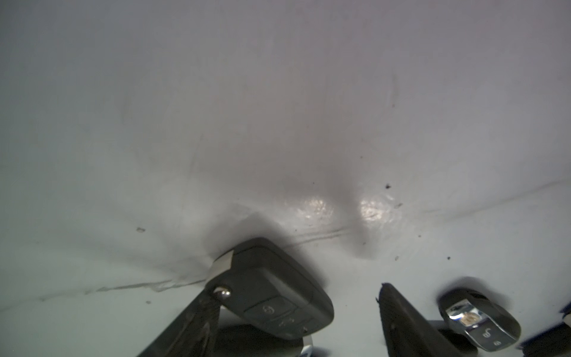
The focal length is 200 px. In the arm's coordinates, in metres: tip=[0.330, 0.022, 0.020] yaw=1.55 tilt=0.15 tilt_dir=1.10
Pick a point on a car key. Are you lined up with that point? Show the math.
Car key: at (262, 285)
Going straight down, the gripper lands at: (293, 291)
Error right in the picture ≈ -0.013 m
Error up in the picture ≈ 0.017 m
Picture right, in the arm's axes = (cos(yaw), sin(yaw)) = (cos(1.55), sin(1.55)) = (0.021, 1.000)
Picture up, in the arm's axes = (-sin(yaw), cos(yaw)) = (-1.000, 0.021)
Move = error right × picture right + error up × picture up = -0.013 × (0.021, 1.000) + 0.017 × (-1.000, 0.021) = (-0.017, -0.013) m
New position = tip + move = (0.330, 0.022) + (-0.017, -0.013) = (0.313, 0.009) m
Length of the move = √((-0.017)² + (-0.013)²) = 0.021 m
Lined up (within 0.02 m)? 0.021 ≥ 0.02, so no
